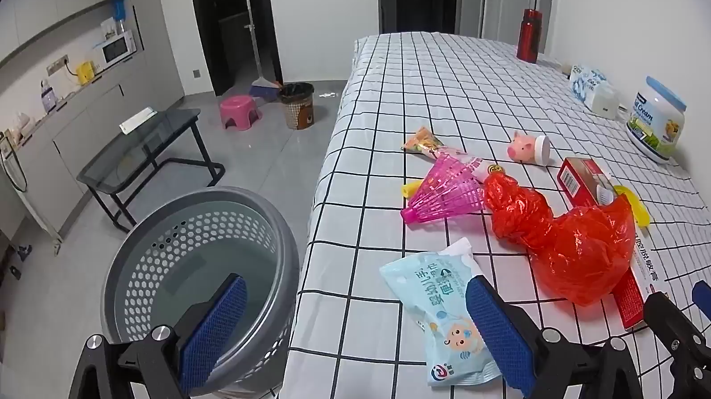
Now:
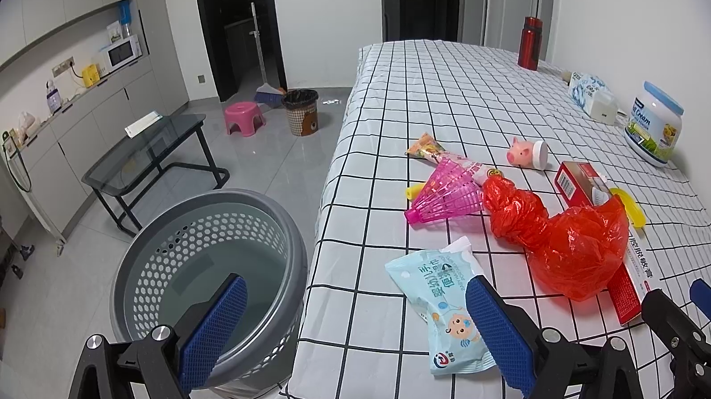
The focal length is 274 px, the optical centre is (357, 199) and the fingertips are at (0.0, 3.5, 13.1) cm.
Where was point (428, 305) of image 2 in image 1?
[426, 314]
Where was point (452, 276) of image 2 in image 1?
[452, 282]
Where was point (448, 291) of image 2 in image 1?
[447, 299]
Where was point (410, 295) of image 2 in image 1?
[406, 302]
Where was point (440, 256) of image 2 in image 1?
[439, 259]
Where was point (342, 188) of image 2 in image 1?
[335, 185]
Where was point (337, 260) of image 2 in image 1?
[329, 263]
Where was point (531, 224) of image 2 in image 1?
[535, 225]
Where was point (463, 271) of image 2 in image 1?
[463, 277]
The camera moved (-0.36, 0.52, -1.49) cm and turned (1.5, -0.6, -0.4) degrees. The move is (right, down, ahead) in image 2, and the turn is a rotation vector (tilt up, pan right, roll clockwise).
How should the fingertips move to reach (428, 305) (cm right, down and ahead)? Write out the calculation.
Match in image 1: (426, 314)
Lens distortion: too large to triangulate
Depth by eye ≈ 16.8 cm
Right of the camera ≈ 4.7 cm
Down from the camera ≈ 7.0 cm
From the fingertips = (right, down, depth) - fingertips = (4.7, 7.0, 16.8) - (0.0, 3.5, 13.1) = (4.7, 3.5, 3.7) cm
Would closing now pinch that exact spot? no
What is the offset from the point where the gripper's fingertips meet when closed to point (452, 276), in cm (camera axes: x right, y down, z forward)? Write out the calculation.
Match in image 1: (452, 282)
Lens distortion: small
Corrected for the turn = (452, 282) rotated by (-1.5, 0.6, 0.4) degrees = (455, 291)
Shift in y = 291 - 276 = 15 px
Pixels from centre = 291 - 199 = 92 px
Depth = (focal length · move down - pixels from centre · move ahead) / shift = (274 · 0.52 - 92 · (-1.49)) / 15 = (142.48 - (-137.08)) / 15 = 279.56 / 15 = 18.6 cm
Right of the camera ≈ 6.9 cm
Down from the camera ≈ 5.6 cm
From the fingertips = (right, down, depth) - fingertips = (6.9, 5.6, 18.6) - (0.0, 3.5, 13.1) = (6.9, 2.1, 5.5) cm
Would closing now pinch that exact spot? no
